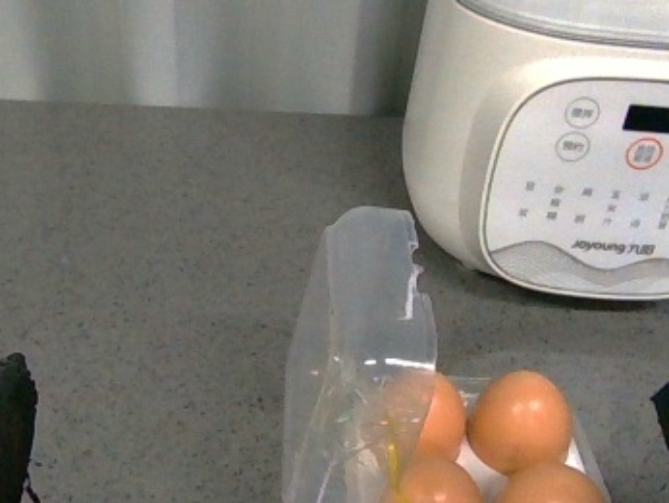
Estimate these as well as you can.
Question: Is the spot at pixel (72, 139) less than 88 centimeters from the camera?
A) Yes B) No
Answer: A)

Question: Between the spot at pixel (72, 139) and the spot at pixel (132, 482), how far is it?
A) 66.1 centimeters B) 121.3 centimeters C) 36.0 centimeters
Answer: C)

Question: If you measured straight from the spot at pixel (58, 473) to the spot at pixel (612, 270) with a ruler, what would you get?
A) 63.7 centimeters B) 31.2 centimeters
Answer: B)

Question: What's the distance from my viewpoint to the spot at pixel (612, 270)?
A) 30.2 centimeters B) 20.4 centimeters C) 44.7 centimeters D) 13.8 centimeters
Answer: C)

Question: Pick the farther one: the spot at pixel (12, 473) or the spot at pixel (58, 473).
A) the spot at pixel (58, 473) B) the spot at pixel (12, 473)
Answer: A)

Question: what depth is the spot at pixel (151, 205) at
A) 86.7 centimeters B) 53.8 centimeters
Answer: B)

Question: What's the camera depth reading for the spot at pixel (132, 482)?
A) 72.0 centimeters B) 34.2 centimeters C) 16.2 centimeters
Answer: B)

